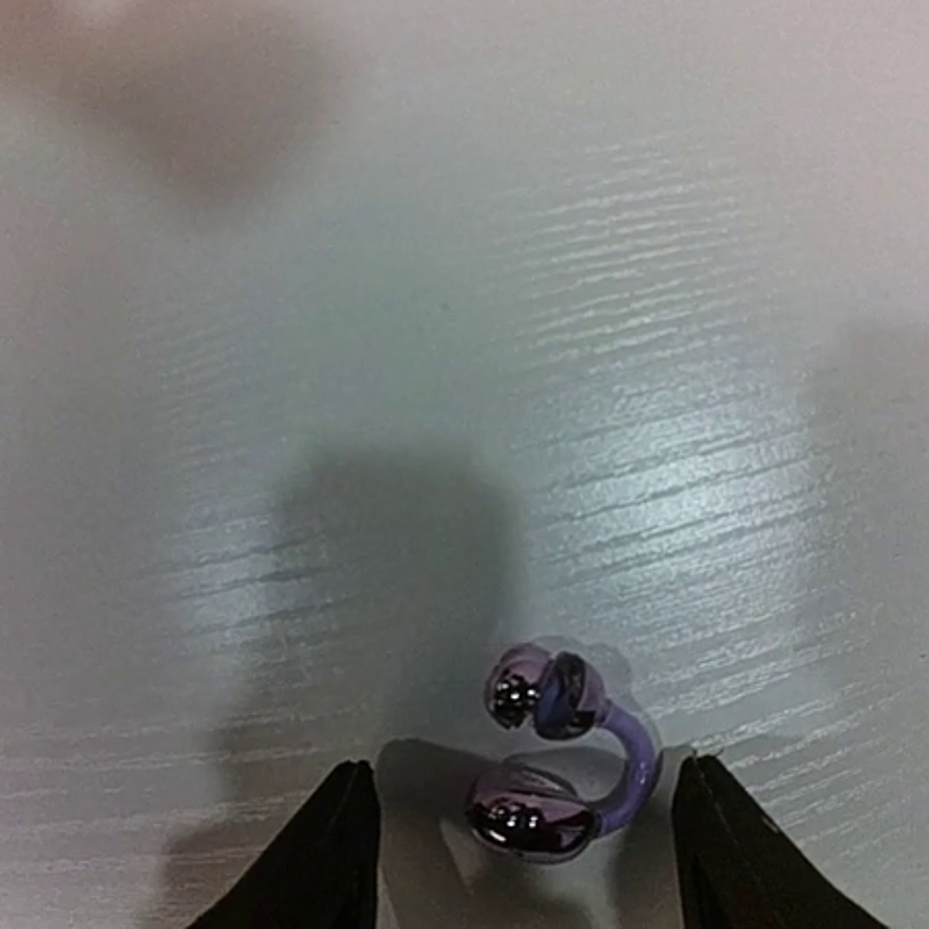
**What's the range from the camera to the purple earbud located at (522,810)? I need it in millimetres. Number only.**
87

